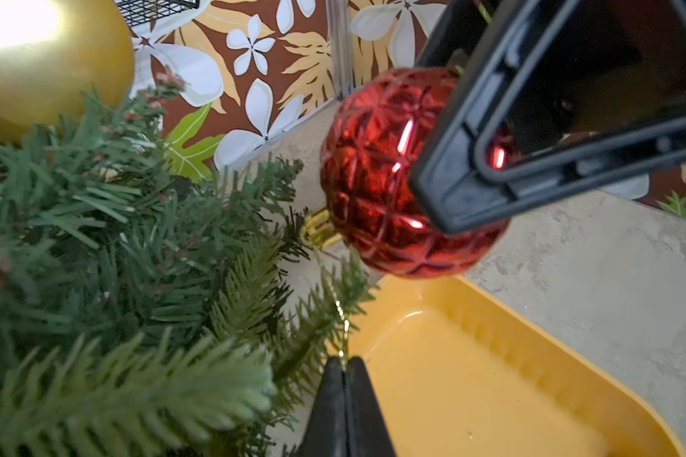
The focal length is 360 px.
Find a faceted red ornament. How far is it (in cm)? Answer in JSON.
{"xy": [376, 175], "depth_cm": 9.5}
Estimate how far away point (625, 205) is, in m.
0.491
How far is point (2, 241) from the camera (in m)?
0.085
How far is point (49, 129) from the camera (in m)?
0.098
